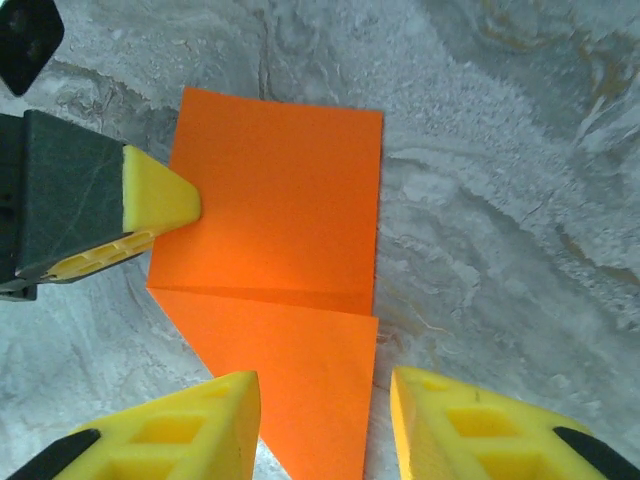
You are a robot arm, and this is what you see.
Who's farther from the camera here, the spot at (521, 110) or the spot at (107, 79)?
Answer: spot at (107, 79)
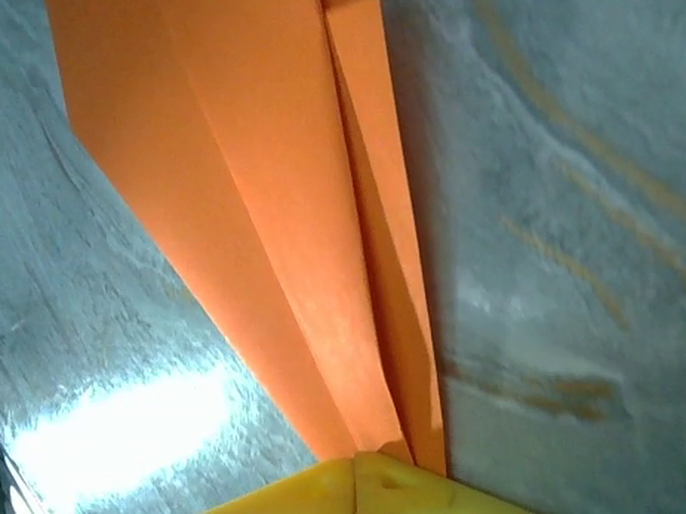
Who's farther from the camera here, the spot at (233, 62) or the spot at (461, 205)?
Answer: spot at (233, 62)
